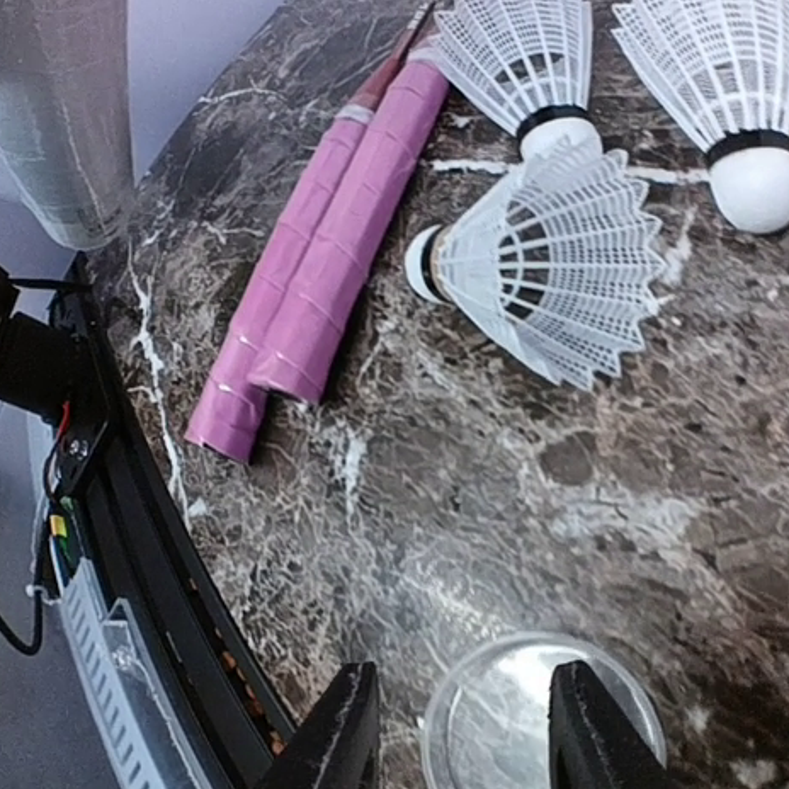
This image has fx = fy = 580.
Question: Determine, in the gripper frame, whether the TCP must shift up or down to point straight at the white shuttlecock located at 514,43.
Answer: up

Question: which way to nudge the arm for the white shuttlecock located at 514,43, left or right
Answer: right

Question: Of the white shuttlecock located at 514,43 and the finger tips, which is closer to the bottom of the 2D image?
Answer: the finger tips

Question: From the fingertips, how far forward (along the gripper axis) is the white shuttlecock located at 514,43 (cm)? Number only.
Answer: 14.1

